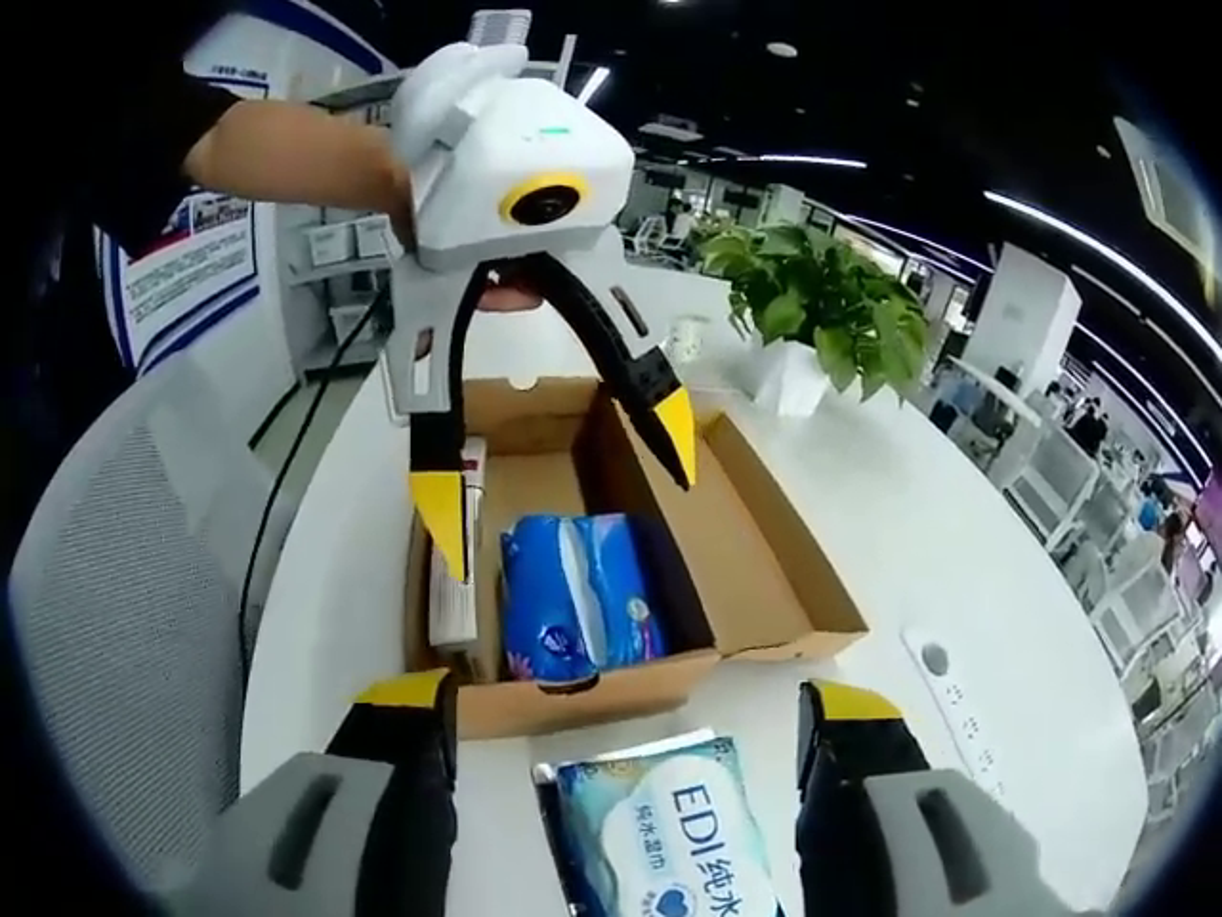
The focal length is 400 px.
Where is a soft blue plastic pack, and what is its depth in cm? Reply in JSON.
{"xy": [579, 616], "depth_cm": 22.4}
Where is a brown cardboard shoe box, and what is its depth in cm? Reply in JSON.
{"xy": [745, 583], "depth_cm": 32.2}
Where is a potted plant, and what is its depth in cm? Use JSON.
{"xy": [804, 287], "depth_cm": 46.0}
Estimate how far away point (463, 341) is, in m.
0.147
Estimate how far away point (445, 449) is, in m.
0.139
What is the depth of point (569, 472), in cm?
40.8
